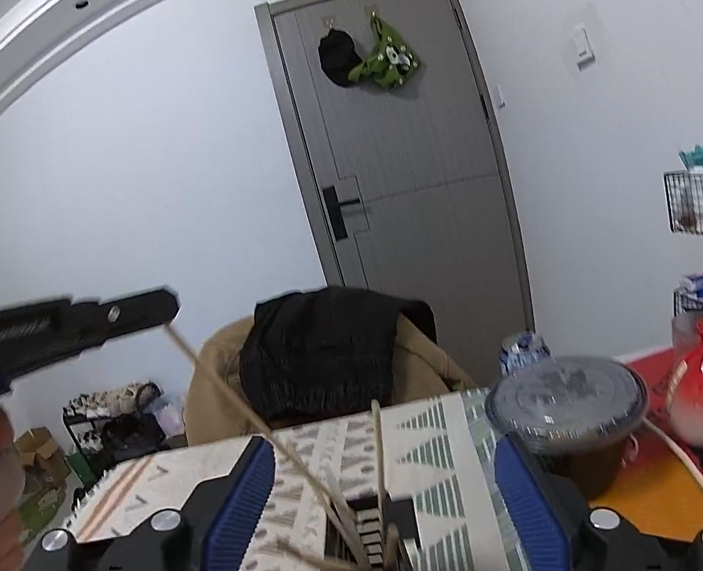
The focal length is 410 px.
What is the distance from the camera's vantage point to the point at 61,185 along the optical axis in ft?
5.724

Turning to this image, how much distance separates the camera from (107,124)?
5.520 ft

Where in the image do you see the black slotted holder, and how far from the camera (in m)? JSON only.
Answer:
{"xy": [380, 569], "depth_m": 0.197}

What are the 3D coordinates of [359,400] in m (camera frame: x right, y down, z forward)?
(0.012, 0.190, 0.660)

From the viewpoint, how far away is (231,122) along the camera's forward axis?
1.685 metres

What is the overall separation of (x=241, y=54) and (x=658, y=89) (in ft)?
5.389

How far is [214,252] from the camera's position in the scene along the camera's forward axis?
5.950ft

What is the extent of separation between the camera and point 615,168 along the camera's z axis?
33.65 inches

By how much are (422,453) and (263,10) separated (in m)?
1.901

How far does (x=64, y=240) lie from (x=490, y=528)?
2292 millimetres

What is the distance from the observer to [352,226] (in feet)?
5.813

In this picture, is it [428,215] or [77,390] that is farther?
[77,390]

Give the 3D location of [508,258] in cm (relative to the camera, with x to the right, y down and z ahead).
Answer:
(71.0, -13.4, 178.3)

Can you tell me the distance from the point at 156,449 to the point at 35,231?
1394 millimetres

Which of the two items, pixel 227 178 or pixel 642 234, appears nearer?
pixel 642 234

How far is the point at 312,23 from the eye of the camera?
157.0cm

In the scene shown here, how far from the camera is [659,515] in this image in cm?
26.1

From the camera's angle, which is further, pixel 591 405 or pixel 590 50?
pixel 590 50
